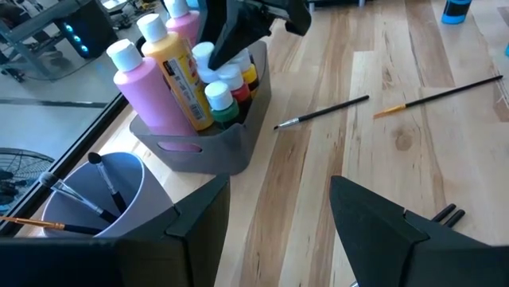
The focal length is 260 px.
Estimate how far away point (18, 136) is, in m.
2.282
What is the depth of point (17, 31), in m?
2.531
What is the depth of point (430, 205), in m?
0.247
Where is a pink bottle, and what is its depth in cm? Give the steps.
Location: (138, 79)
Endpoints: (130, 103), (166, 82)
Apparent size = √((166 − 130)² + (103 − 82)²) = 42 px
Physical size ≈ 4.5 cm
Depth = focal length × physical size / apparent size = 260 × 4.5 / 42 = 27.9 cm
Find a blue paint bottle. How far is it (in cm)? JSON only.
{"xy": [455, 19], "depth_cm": 42.7}
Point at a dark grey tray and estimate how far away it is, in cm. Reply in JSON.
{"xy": [223, 158], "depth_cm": 29.9}
